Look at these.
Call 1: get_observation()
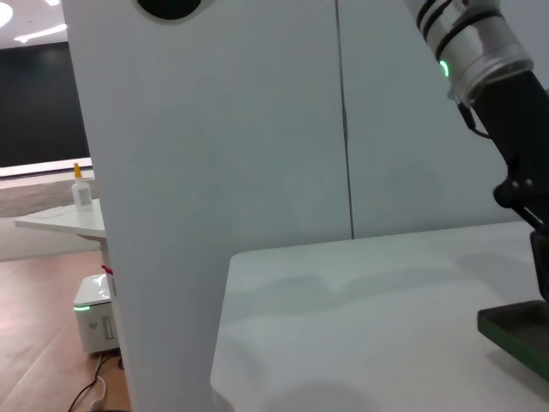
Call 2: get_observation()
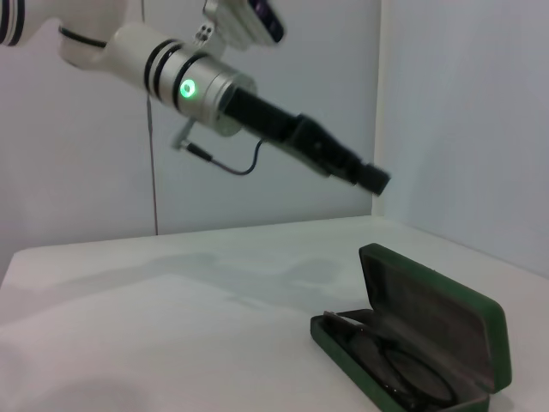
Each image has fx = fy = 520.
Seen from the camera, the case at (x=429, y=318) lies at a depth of 16.3 inches.
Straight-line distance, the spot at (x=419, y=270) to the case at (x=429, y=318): 1.5 inches.
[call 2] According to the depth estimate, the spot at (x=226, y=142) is 33.5 inches from the camera.
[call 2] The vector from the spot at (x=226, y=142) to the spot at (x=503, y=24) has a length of 17.2 inches.
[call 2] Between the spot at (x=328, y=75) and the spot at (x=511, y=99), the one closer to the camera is the spot at (x=511, y=99).
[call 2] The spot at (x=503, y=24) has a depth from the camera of 27.2 inches.
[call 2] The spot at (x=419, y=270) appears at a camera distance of 16.3 inches.
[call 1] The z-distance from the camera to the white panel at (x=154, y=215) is 32.4 inches.
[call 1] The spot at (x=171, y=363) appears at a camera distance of 35.0 inches.
